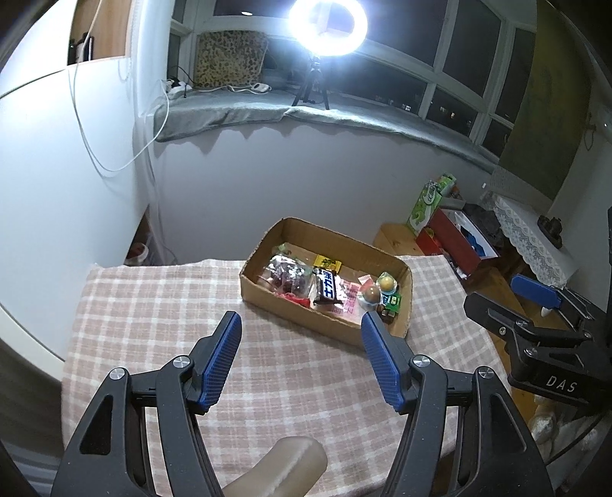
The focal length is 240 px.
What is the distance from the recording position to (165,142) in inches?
22.45

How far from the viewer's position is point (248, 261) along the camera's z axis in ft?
1.128

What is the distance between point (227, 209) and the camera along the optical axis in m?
0.798

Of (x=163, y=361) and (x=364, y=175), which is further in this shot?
(x=364, y=175)

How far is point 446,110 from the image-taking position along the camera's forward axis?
1332 millimetres

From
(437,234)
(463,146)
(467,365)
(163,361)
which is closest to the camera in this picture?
(163,361)

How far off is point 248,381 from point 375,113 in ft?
3.514

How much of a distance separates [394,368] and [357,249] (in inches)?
14.13

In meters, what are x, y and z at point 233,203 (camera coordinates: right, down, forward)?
(-0.241, -0.178, 0.790)

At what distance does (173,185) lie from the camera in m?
0.681

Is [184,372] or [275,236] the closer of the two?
[184,372]

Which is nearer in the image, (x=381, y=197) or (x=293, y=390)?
(x=293, y=390)

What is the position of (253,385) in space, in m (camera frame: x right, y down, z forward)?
(-0.065, 0.175, 0.275)

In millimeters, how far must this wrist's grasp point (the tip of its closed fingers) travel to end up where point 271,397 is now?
209

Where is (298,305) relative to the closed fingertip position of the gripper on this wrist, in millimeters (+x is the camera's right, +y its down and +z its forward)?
(-5, 33, 175)

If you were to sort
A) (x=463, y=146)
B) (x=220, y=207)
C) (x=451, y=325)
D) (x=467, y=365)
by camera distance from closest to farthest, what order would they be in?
(x=467, y=365) → (x=451, y=325) → (x=220, y=207) → (x=463, y=146)

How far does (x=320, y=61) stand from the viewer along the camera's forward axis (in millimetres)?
583

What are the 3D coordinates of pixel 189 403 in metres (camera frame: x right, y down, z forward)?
(-0.038, 0.050, 0.061)

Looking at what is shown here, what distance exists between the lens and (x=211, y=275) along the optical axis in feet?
1.269

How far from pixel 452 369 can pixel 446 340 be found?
6.0 cm

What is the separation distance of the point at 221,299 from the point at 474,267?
828 millimetres

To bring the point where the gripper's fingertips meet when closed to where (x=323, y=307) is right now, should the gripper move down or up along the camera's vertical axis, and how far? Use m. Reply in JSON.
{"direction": "down", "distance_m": 0.042}

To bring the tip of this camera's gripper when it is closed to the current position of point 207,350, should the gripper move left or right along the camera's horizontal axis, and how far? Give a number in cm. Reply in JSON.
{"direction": "left", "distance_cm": 3.8}

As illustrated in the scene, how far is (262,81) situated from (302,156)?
0.655 m

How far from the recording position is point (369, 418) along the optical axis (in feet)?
0.846

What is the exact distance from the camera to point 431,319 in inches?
15.51

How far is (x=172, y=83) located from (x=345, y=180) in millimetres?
825
